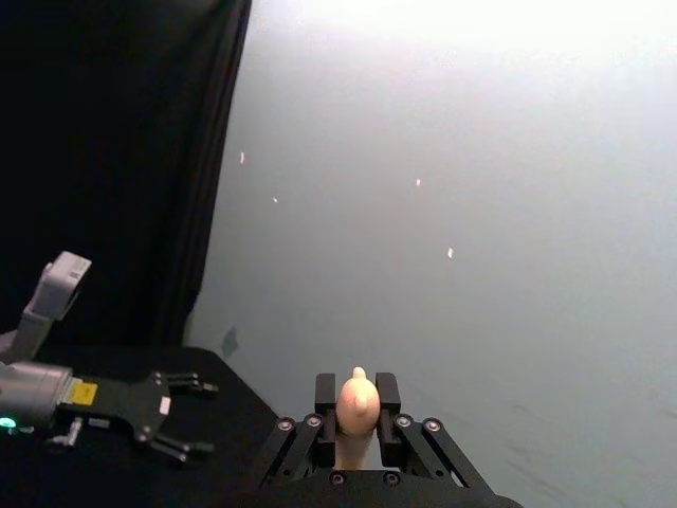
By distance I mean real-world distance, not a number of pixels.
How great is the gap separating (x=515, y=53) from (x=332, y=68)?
1.180 feet

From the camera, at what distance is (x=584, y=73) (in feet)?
1.419

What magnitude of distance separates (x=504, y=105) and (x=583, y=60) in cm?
8.9

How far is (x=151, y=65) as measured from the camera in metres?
0.939

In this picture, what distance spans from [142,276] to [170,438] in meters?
0.704

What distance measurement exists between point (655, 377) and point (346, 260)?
0.416 m

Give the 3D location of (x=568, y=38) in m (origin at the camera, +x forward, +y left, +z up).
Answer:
(0.449, -0.252, 0.235)

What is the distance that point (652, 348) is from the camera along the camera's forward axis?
363 millimetres

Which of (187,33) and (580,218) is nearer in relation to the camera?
(580,218)

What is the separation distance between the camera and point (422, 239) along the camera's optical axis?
56.1cm

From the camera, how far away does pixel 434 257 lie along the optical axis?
545 millimetres

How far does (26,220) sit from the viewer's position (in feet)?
2.816

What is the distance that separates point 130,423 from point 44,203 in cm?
68.5

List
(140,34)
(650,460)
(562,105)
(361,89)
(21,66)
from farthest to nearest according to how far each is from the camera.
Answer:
(140,34) > (21,66) > (361,89) > (562,105) > (650,460)

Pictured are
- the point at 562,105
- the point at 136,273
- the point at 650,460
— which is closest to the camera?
the point at 650,460

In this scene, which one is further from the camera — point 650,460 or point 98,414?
point 98,414

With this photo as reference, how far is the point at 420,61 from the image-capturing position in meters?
0.604

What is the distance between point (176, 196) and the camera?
1.029 meters

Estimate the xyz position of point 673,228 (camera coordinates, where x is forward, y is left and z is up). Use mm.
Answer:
(362, -295, 23)

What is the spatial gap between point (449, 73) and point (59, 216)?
0.835 metres

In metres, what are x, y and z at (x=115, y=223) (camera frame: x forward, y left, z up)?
(0.962, 0.512, 0.071)

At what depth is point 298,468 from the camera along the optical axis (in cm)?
12.7

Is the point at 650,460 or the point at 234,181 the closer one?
the point at 650,460
